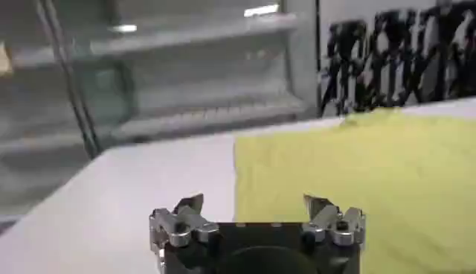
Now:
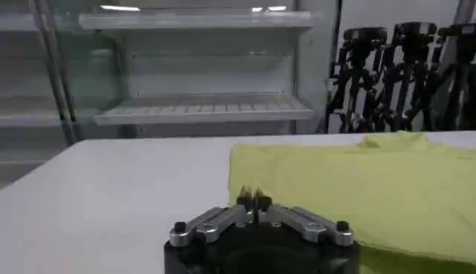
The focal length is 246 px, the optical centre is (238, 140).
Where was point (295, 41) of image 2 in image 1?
[286, 41]
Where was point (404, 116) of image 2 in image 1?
[396, 98]
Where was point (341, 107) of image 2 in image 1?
[335, 96]
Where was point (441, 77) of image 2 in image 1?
[427, 57]
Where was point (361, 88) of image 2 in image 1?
[350, 77]
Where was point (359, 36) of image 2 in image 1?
[342, 29]
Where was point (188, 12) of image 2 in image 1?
[184, 27]
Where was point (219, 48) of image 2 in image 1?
[216, 56]
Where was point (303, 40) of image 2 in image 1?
[293, 40]
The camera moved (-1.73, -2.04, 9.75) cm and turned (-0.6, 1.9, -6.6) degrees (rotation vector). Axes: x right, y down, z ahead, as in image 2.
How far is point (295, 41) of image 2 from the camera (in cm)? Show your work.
Match in image 1: (286, 41)
Lens distortion: small
Corrected for the turn = (286, 41) rotated by (0.6, -1.9, 6.6) degrees = (289, 44)
Disparity in x = 289 − 295 = -6 px, too small to triangulate
Estimated depth ≈ 126.4 cm
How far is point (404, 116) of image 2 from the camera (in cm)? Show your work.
Match in image 1: (396, 98)
Lens distortion: small
Corrected for the turn = (396, 98) rotated by (0.6, -1.9, 6.6) degrees = (389, 114)
Disparity in x = 389 − 404 = -15 px
Pixels from centre = 389 − 238 = 151 px
Depth = (focal length × move right − pixels from centre × move ahead) / disparity = (246 × (-1.73) − 151 × 9.75) / (-15) = (-425.58 − 1472.25) / (-15) = -1897.83 / (-15) = 126.5 cm
